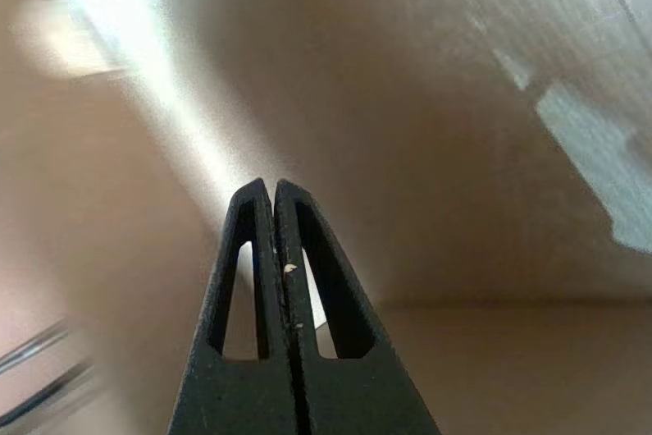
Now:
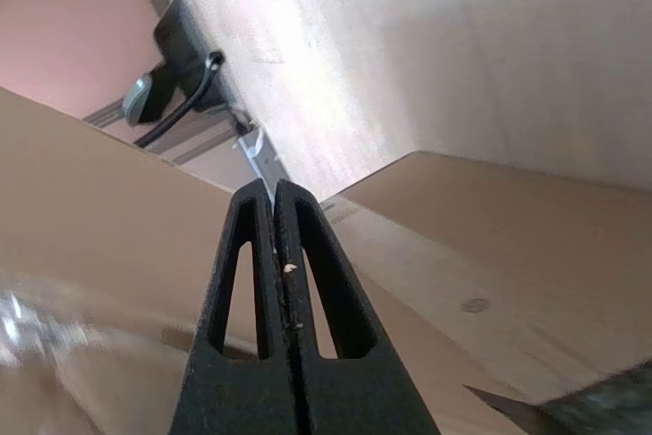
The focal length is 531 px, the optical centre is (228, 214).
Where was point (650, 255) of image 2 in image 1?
[513, 396]
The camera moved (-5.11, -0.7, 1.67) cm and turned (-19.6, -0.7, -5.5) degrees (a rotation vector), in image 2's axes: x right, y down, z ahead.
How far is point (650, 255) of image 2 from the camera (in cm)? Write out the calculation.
In image 1: (513, 396)
Lens distortion: small
Without the rotation = (513, 396) rotated by (19.6, 0.7, 5.5) degrees = (494, 233)
Disparity in x = 494 - 650 = -156 px
Pixels from centre = 494 - 228 = 266 px
Depth = (focal length * move right - pixels from centre * move ahead) / disparity = (531 * (-5.11) - 266 * 1.67) / (-156) = (-2713.41 - 444.22) / (-156) = -3157.63 / (-156) = 20.2 cm
